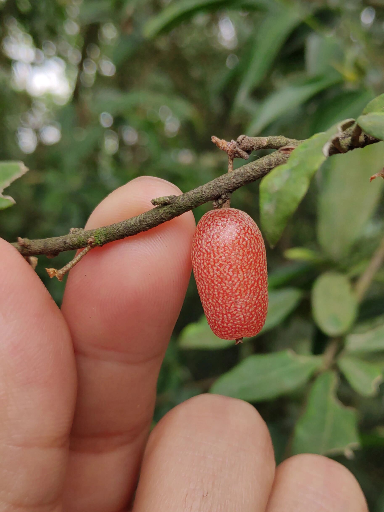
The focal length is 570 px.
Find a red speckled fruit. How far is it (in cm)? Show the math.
Position in the image: (231, 272)
Opposite edges: (222, 208), (239, 338)
Span in pixels = sqrt((239 - 222)^2 + (338 - 208)^2) = 131 px
Actual span: about 2.2 cm
Distance = focal length * actual span / span in pixels = 570 * 2.2 / 131 = 9.6 cm
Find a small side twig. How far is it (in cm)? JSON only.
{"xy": [70, 263], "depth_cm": 10.0}
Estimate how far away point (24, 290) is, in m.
0.10
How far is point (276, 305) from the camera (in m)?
0.15
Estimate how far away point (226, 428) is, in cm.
11.7
